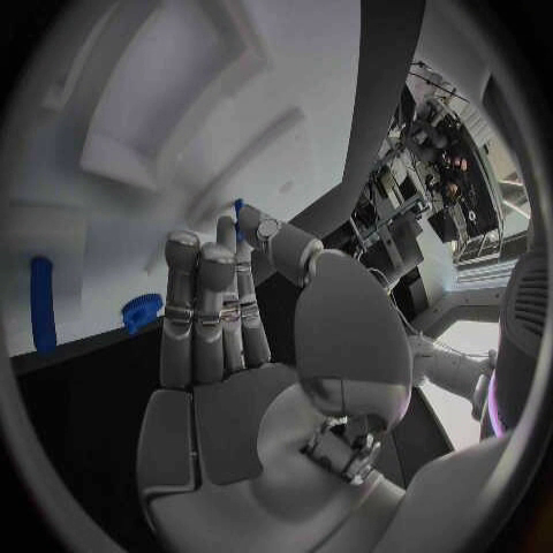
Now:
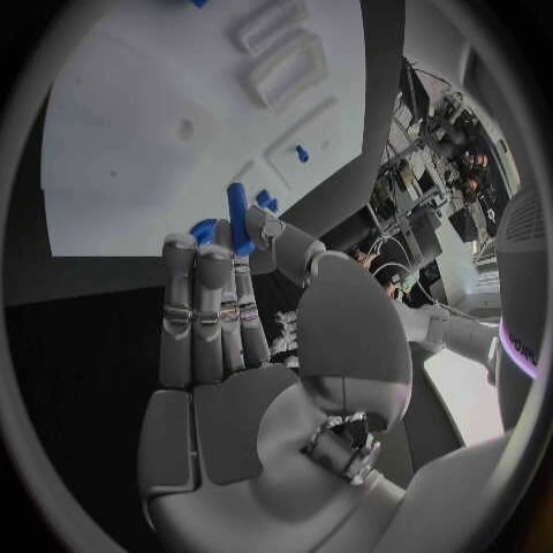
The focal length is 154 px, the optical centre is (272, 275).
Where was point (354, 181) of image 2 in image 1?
[332, 208]
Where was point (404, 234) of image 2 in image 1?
[385, 243]
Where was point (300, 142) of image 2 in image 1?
[241, 192]
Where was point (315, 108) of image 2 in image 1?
[260, 136]
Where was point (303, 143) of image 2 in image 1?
[248, 192]
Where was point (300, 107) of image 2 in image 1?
[227, 141]
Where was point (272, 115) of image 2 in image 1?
[174, 171]
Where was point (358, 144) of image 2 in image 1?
[339, 172]
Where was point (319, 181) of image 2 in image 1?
[285, 221]
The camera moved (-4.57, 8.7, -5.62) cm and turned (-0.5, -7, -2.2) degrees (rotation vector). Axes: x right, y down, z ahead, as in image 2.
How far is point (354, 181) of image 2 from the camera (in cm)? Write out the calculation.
Match in image 1: (332, 208)
Lens distortion: too large to triangulate
Depth ≈ 35.3 cm
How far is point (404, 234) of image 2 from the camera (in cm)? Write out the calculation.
Match in image 1: (385, 243)
Lens distortion: too large to triangulate
Depth ≈ 92.8 cm
